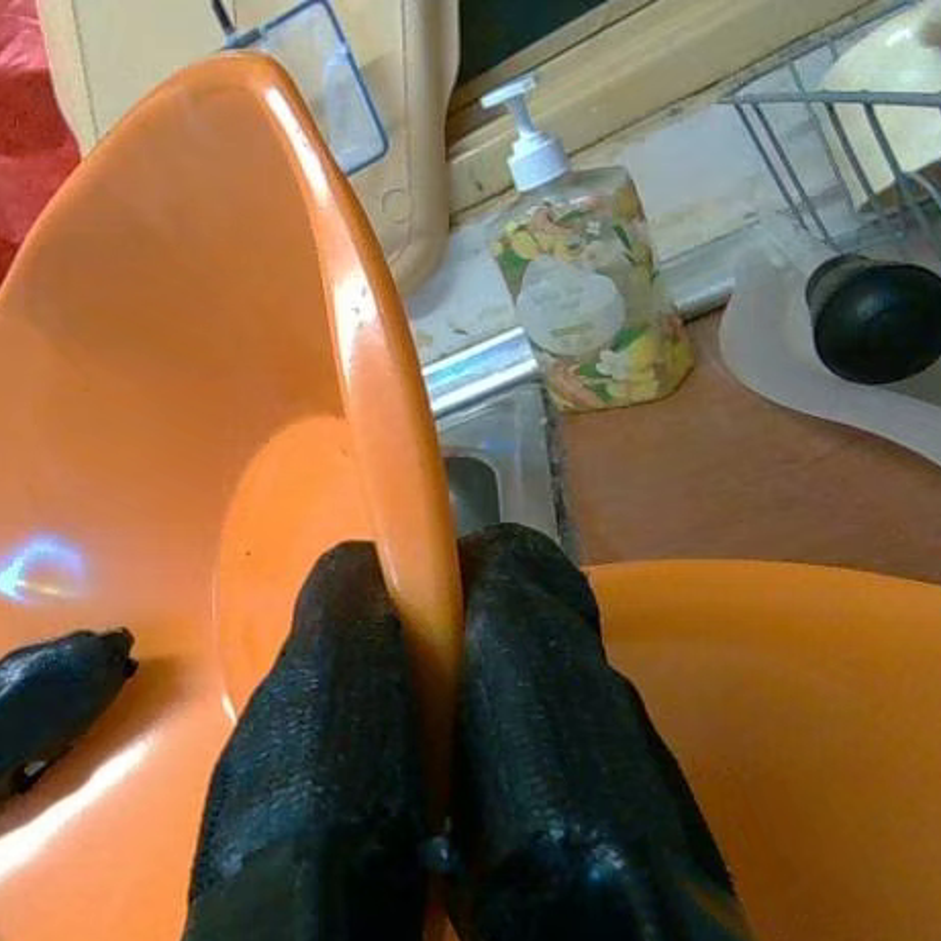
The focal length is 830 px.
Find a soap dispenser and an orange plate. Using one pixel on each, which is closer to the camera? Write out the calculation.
Soap dispenser: at (570, 243), depth ≈ 42.2 cm
Orange plate: at (199, 403), depth ≈ 20.3 cm
Compare the depths: 20.3 < 42.2
Closer: orange plate
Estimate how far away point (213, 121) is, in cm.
12.6
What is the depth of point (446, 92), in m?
0.532
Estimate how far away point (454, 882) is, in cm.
6.3
